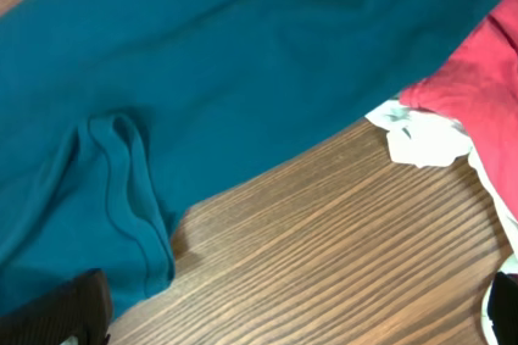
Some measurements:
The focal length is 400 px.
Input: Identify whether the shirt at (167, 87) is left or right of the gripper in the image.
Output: Left, judging by the image.
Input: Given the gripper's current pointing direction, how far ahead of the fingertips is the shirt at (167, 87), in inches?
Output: 9.3 inches in the pointing direction.
